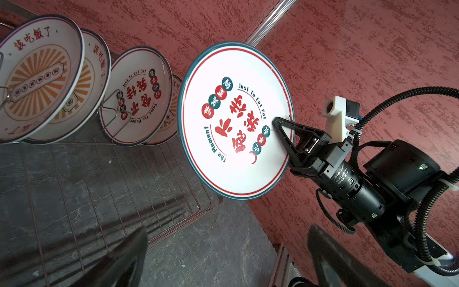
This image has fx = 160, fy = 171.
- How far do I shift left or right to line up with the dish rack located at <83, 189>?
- The left-right offset of the dish rack located at <83, 189> with respect to the end effector is 24.2 cm to the left.
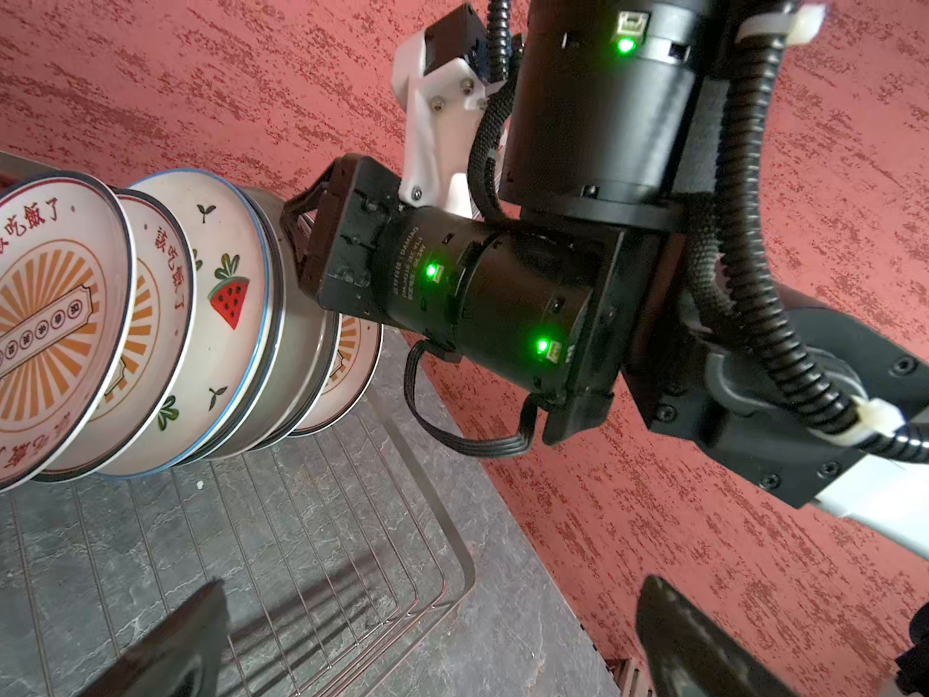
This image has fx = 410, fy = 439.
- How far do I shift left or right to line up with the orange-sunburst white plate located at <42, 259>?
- The left-right offset of the orange-sunburst white plate located at <42, 259> with respect to the end effector is 24.5 cm to the left.
